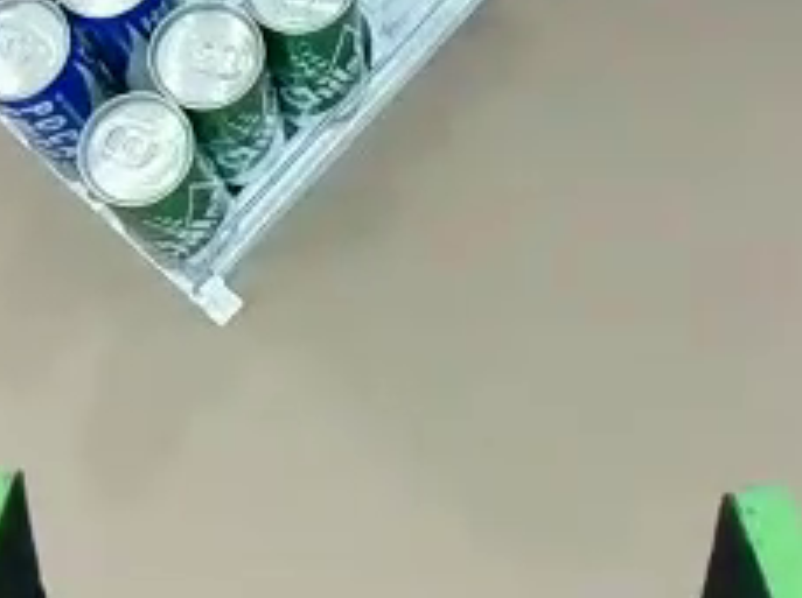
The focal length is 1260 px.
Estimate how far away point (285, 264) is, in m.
0.664
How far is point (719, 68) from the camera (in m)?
0.679
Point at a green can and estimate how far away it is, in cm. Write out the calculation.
Location: (138, 162)
Opposite edges: (116, 212), (195, 133)
Span in pixels = sqrt((195 - 116)^2 + (212 - 133)^2) = 112 px
True span ≈ 4.9 cm
Depth = focal length * true span / span in pixels = 1260 * 4.9 / 112 = 55.1 cm
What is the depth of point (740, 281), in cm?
64.4
